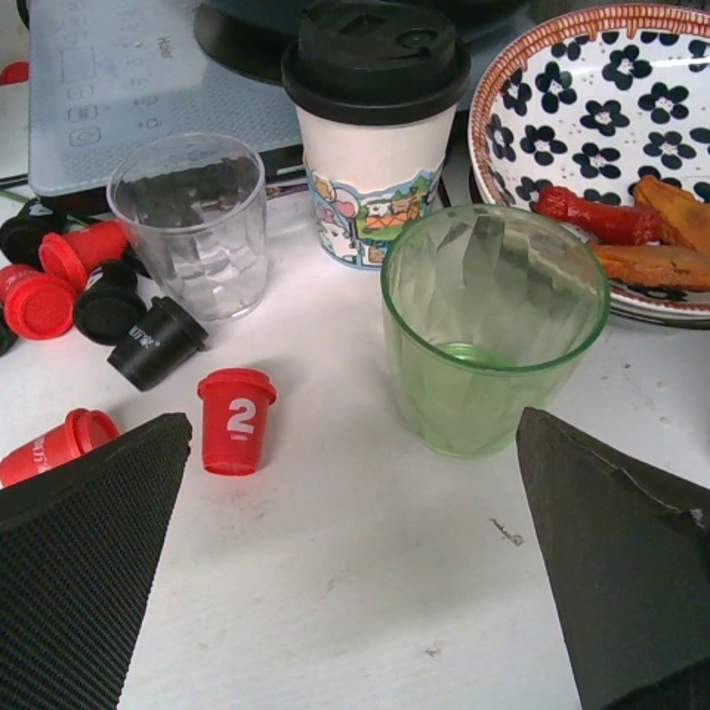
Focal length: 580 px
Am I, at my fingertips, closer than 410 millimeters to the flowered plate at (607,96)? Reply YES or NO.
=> YES.
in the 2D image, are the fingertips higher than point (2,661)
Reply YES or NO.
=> YES.
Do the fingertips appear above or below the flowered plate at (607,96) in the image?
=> Below.
